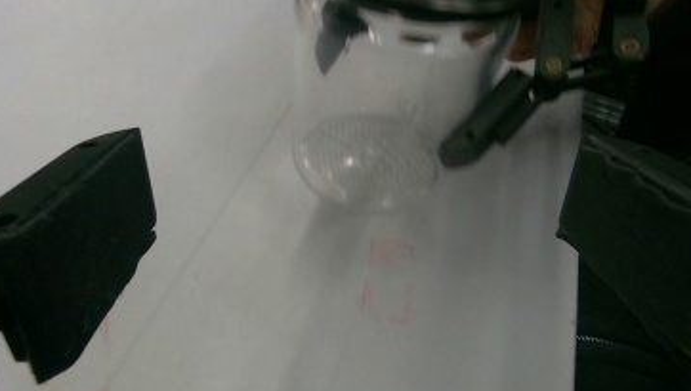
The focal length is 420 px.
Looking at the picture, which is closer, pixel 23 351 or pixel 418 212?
pixel 23 351

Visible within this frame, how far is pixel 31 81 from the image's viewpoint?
0.275 m

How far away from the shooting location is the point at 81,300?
2.54 inches

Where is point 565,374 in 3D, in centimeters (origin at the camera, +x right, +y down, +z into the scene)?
(10.8, 8.8, 20.9)

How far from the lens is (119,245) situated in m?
0.074

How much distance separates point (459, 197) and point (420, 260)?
0.053m

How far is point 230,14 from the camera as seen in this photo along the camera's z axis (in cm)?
34.1

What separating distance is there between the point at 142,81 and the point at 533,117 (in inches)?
11.32

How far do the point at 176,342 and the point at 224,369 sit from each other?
0.026 m

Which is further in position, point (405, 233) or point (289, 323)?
point (405, 233)

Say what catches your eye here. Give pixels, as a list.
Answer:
- jar [386, 98]

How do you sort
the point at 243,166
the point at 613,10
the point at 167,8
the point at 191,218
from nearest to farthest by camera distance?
the point at 613,10 < the point at 191,218 < the point at 243,166 < the point at 167,8

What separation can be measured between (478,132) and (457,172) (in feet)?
0.430

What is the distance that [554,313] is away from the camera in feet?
0.741

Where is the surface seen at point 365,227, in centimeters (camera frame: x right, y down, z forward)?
(1.1, 1.9, 24.1)

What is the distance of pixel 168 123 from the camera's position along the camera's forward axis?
26.8 cm

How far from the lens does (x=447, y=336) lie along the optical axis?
212 mm

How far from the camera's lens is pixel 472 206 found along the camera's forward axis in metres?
0.259
